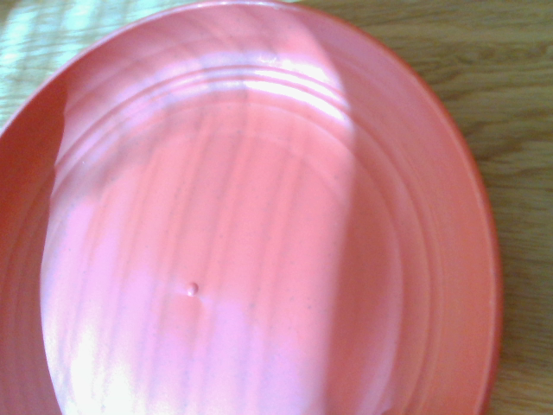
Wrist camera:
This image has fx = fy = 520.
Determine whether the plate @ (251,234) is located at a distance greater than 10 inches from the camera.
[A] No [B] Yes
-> A
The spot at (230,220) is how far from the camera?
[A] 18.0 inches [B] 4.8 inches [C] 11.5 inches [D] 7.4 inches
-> D
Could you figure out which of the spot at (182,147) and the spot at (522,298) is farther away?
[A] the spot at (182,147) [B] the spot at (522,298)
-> A
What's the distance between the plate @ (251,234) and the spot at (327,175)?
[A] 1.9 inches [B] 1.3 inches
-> B
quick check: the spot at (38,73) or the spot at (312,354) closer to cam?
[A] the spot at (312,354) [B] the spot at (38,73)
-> A
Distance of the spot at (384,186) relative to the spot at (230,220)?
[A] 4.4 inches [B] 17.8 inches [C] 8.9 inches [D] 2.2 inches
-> D
